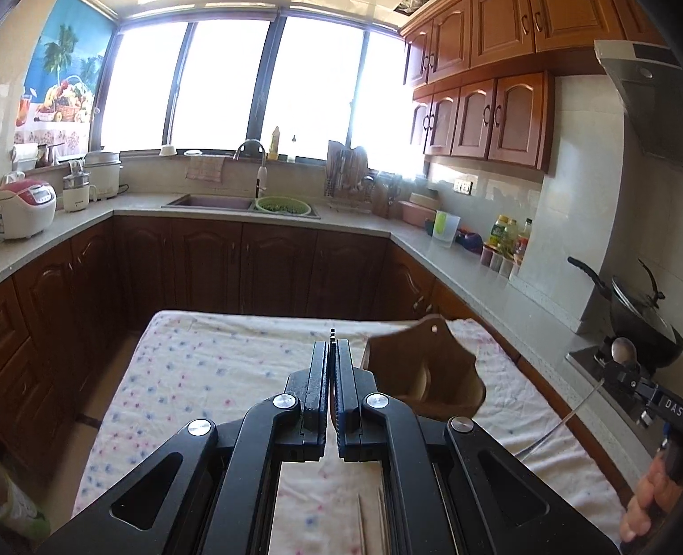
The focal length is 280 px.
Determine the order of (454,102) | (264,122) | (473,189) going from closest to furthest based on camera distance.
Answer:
(454,102) < (473,189) < (264,122)

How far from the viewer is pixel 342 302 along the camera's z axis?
146.4cm

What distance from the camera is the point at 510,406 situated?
0.408m

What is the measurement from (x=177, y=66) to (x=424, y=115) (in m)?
1.788

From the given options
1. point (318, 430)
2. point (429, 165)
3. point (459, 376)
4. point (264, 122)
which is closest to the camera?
point (318, 430)

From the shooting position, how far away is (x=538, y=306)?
0.780 m

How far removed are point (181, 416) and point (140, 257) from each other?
118.0cm

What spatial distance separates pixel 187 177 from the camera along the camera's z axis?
148.7cm

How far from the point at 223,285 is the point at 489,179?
61.60 inches

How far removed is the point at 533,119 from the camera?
28.61 inches

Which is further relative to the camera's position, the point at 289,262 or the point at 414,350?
the point at 289,262

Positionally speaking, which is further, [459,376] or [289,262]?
[289,262]

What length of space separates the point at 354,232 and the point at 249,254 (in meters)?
0.513

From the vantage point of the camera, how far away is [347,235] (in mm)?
1319

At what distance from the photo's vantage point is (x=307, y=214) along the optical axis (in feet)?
4.567

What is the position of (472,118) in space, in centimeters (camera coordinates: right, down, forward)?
(65.3, -77.6, 108.5)

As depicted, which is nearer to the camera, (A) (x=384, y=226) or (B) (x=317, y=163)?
(A) (x=384, y=226)

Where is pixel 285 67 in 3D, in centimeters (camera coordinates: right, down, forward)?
(-37.6, -148.6, 150.1)

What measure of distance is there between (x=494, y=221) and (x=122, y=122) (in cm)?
261.1

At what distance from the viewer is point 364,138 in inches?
72.14

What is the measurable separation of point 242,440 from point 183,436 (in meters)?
0.019

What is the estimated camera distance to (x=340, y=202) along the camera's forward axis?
163.5 centimetres

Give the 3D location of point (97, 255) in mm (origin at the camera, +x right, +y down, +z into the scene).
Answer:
(-1124, -105, 897)
